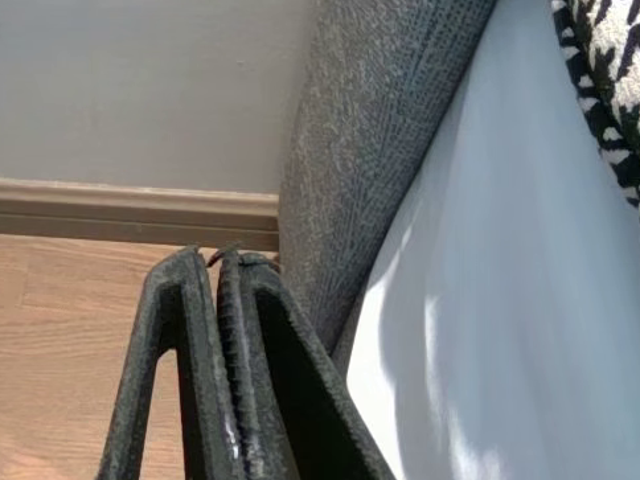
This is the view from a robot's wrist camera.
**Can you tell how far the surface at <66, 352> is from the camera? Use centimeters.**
I'd say 98 cm.

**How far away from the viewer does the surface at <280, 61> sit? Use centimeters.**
Roughly 73 cm from the viewpoint.

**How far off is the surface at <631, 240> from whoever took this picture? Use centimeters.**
The camera is 24 cm from the surface at <631, 240>.

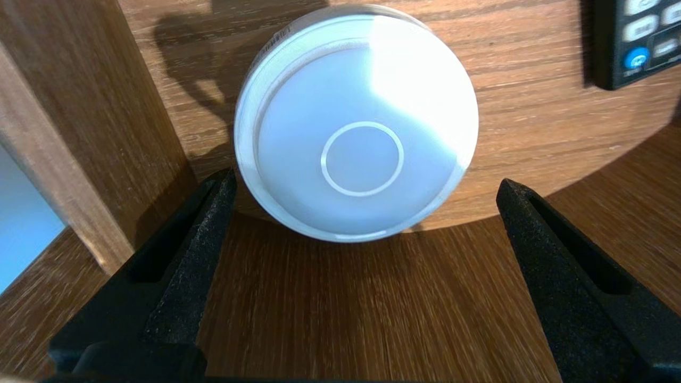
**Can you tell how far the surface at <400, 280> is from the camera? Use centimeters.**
I'd say 17 cm.

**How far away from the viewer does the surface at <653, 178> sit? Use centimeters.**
Roughly 17 cm from the viewpoint.

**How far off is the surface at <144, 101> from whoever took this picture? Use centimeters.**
The camera is 14 cm from the surface at <144, 101>.

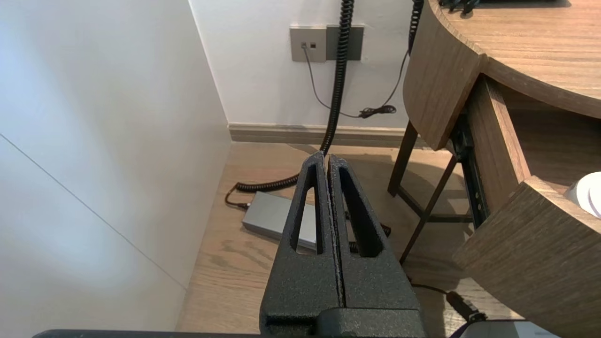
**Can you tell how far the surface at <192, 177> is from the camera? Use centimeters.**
I'd say 73 cm.

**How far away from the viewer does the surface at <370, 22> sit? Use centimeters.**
Roughly 67 cm from the viewpoint.

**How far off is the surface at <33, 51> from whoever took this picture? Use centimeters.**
The camera is 33 cm from the surface at <33, 51>.

